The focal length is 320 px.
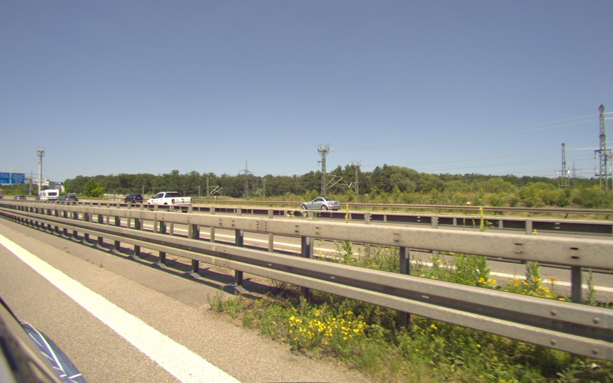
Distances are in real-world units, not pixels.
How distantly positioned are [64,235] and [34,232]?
2.88 meters

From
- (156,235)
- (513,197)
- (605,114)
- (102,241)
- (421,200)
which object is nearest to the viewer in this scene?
(102,241)

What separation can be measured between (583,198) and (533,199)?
2.93 meters

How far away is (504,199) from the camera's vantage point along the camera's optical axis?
2616 centimetres

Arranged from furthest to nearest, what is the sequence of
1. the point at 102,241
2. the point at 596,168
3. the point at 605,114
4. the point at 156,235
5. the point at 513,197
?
the point at 596,168, the point at 605,114, the point at 513,197, the point at 156,235, the point at 102,241

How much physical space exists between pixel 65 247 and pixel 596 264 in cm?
1137

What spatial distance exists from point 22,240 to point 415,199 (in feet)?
100

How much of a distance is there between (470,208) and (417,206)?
403 cm

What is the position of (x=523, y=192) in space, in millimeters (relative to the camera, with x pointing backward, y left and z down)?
(-26690, -18540, 189)

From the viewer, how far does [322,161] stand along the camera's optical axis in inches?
2471

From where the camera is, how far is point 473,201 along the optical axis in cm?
2849

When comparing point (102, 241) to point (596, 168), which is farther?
point (596, 168)

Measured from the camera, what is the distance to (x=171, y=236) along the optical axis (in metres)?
11.7

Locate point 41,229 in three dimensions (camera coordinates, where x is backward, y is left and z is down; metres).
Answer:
(-14.75, 12.04, 1.73)

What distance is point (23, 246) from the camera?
9627mm

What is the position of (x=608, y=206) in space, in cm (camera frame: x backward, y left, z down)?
(-2185, -2101, 109)

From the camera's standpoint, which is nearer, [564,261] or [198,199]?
[564,261]

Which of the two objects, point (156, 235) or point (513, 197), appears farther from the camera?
point (513, 197)

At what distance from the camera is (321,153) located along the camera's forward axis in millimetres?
62528

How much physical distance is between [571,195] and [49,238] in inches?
1290

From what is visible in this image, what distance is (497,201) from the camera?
25952 millimetres

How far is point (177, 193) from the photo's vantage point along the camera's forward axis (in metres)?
25.8

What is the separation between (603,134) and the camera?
1332 inches
